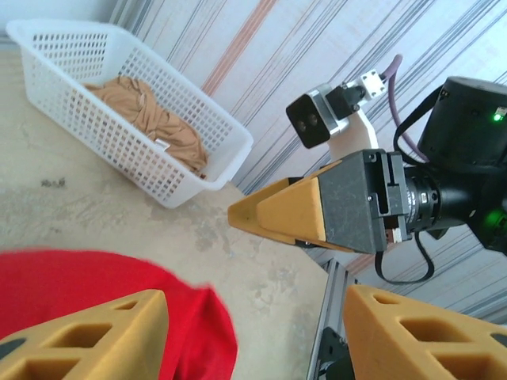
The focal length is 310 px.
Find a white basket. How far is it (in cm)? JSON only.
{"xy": [67, 55], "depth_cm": 49.7}
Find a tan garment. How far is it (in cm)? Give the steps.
Position in the image: (127, 95)
Opposite edges: (110, 81), (207, 158)
Size in the image = sqrt((207 - 110)^2 + (158 - 81)^2) = 124 px
Real size: about 23.0 cm
Depth = focal length * real size / size in the image = 310 * 23.0 / 124 = 57.5 cm
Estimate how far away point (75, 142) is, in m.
0.465
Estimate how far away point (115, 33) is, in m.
0.579
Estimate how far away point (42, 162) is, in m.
0.406
